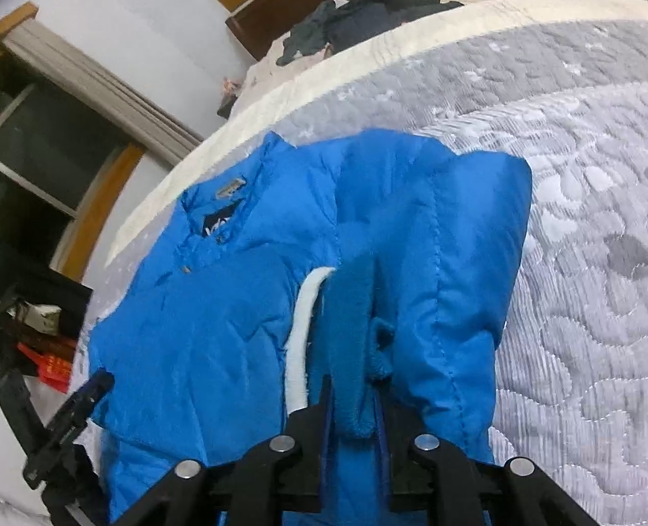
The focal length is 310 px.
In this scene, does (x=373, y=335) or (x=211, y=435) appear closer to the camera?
(x=373, y=335)

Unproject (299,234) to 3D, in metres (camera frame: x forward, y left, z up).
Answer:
(0.197, 0.015, 0.018)

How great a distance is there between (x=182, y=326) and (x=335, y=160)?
15.5 centimetres

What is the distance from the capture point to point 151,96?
178.7 cm

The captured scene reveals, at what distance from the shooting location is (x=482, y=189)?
0.330ft

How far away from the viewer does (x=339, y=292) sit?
123mm

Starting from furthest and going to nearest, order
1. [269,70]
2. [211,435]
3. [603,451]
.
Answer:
[269,70] → [211,435] → [603,451]

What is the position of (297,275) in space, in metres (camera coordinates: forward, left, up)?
(0.155, 0.013, -0.006)

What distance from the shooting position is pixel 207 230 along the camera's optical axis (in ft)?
1.01

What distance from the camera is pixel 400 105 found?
0.23 metres

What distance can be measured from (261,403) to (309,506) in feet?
0.26

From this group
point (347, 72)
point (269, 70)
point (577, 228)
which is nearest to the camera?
point (577, 228)

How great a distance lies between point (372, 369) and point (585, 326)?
9.3cm

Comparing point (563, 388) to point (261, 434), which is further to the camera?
point (261, 434)

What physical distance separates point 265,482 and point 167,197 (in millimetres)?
620

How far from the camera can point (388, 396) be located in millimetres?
92

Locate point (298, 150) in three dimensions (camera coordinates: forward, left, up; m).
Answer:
(0.252, 0.022, 0.096)

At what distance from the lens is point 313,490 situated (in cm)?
5.6

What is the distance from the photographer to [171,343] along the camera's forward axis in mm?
200

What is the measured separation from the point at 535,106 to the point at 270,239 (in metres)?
0.21

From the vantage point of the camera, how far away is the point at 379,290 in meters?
0.11

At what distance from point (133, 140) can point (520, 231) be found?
2237 millimetres
